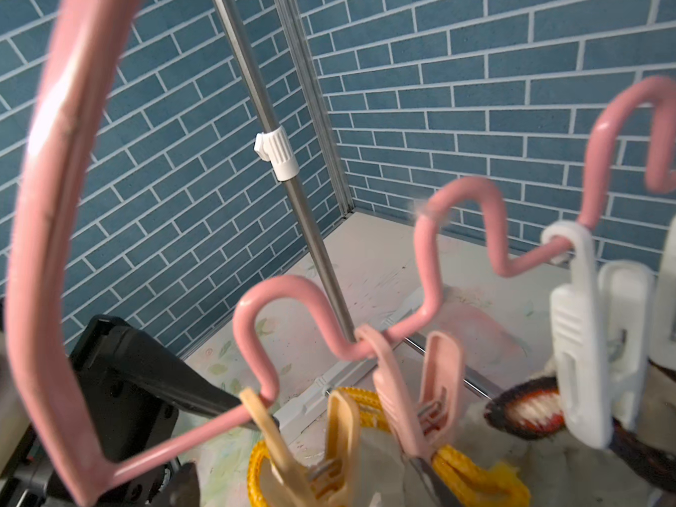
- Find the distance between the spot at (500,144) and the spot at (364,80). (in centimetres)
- Best guess: 30.9 cm.
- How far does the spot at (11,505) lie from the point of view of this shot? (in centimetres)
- It's roughly 10.9 cm from the lens.
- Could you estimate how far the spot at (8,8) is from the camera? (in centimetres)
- Around 47.6 cm.
